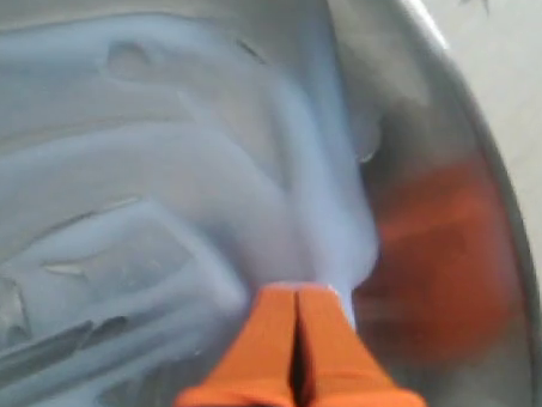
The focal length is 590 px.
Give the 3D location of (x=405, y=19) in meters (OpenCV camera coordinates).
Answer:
(0.025, -0.035, 0.110)

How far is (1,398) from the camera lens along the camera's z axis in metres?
0.122

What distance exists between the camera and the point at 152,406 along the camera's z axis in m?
0.122

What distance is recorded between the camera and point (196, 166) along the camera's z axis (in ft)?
0.385

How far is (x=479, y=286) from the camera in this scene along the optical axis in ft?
0.385

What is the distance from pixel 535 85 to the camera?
11.0cm

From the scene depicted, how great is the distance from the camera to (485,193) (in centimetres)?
11.5

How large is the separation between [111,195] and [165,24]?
0.035 meters

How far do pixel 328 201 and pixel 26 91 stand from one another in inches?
2.38

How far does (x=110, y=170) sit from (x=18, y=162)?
17mm

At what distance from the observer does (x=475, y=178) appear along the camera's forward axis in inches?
4.52

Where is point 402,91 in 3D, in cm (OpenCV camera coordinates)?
(2.6, -2.2, 11.3)

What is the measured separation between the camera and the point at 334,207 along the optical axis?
11.6cm

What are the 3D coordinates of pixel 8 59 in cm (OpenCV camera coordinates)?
(-4.8, -2.6, 10.9)

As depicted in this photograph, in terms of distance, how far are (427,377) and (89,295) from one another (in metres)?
0.070

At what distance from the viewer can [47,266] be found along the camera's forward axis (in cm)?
11.9

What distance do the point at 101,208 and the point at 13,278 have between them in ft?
0.070

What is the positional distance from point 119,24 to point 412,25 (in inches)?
2.18
